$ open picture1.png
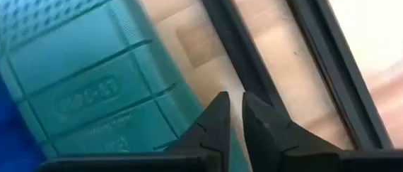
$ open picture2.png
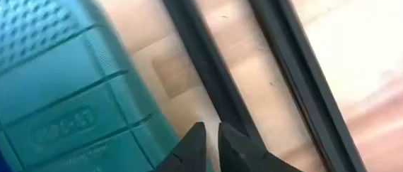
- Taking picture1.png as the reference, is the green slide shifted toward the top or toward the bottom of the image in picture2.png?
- toward the bottom
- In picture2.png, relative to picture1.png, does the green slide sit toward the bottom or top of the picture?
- bottom
